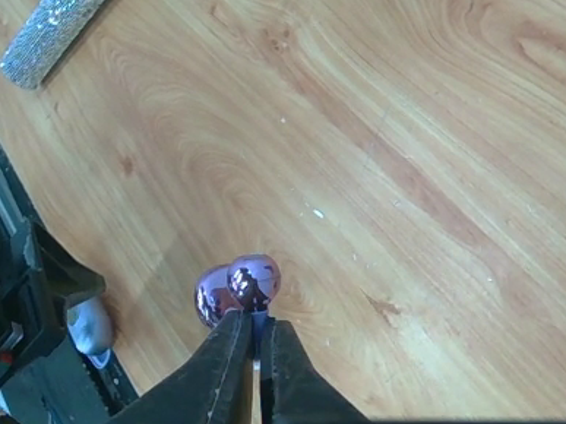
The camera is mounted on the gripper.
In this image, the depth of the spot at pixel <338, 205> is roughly 0.384 meters.
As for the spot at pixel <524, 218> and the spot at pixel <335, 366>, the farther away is the spot at pixel <335, 366>.
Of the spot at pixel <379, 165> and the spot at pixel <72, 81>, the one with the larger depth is the spot at pixel <72, 81>.
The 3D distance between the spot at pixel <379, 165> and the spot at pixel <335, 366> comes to 0.121 meters.
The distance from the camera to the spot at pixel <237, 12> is 0.458 meters.
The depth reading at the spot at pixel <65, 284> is 0.414 meters.
